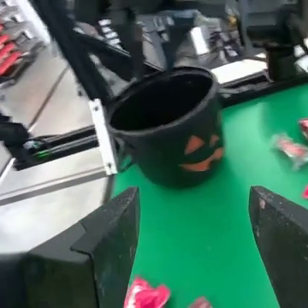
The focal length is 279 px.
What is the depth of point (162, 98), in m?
0.48
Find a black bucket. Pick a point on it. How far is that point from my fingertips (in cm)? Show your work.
Where the fingertips would meet: pixel (196, 200), depth ~ 10.9 cm
Black bucket: pixel (170, 128), depth ~ 33.4 cm
Ahead = object depth - fingertip depth = 33.4 - 10.9 = 22.5 cm
Right of the fingertips ~ -0.9 cm
Down from the fingertips ~ -4.7 cm
Distance = sqrt(ahead**2 + right**2 + down**2) = sqrt(22.5**2 + (-0.9)**2 + (-4.7)**2) = 23.0 cm
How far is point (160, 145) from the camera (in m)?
0.35
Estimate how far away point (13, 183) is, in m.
2.25
